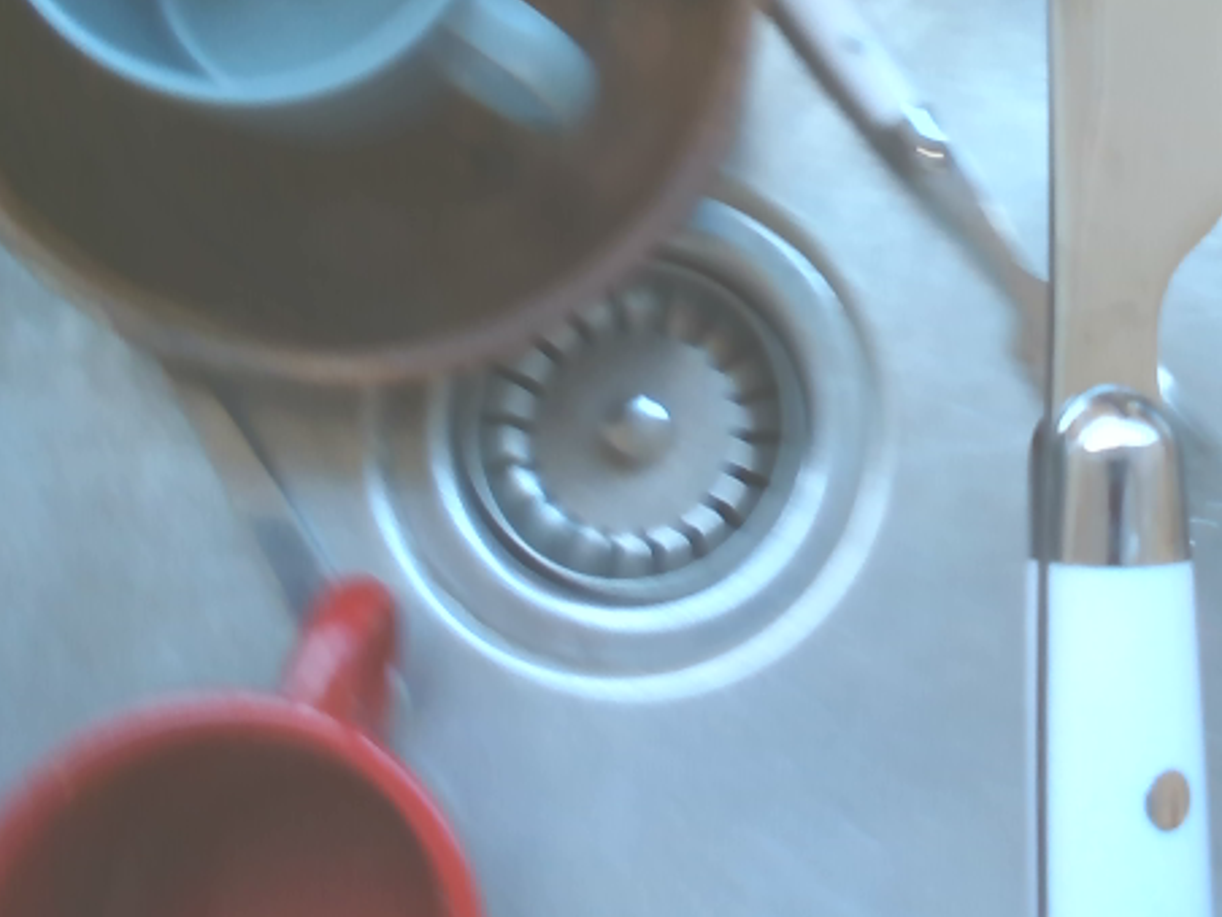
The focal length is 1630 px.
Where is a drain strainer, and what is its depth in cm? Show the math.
Location: (633, 436)
Edge pixels: (504, 537), (789, 354)
Span in the image = √((789 − 504)² + (537 − 354)²) = 339 px
True span ≈ 7.8 cm
Distance = focal length × true span ÷ span in the image = 1630 × 7.8 ÷ 339 = 37.5 cm
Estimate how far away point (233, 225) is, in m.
0.355
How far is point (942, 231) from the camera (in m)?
0.386
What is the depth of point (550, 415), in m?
0.383
